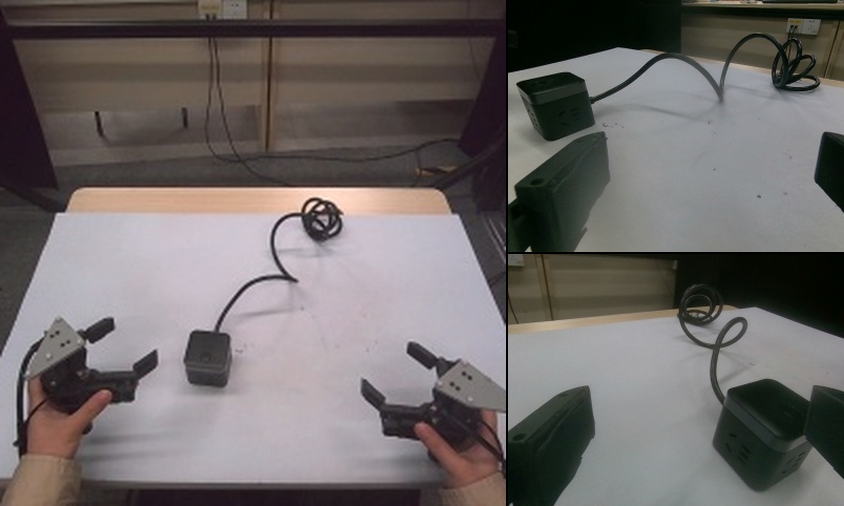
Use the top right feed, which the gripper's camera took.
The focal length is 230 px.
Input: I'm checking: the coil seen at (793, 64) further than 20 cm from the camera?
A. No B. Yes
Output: B.
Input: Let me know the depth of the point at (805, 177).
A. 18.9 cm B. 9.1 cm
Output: A.
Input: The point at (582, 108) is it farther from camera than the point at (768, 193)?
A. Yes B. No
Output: A.
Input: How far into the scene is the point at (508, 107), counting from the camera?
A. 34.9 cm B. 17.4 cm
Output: A.
